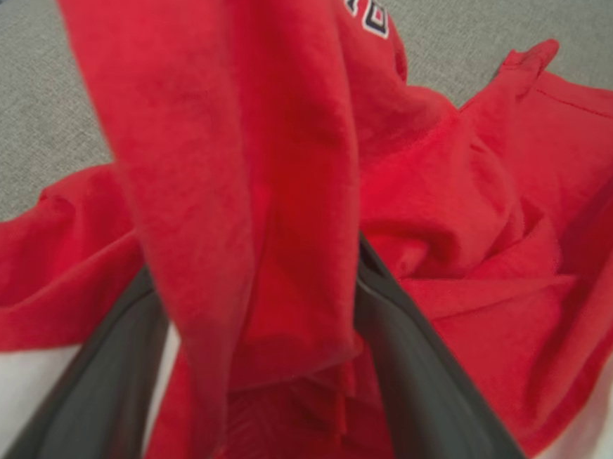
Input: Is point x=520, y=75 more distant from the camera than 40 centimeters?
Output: Nope
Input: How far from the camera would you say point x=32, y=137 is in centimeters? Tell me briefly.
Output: 13.8 centimeters or so.
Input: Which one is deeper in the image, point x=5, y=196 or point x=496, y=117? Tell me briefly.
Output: My answer is point x=496, y=117.
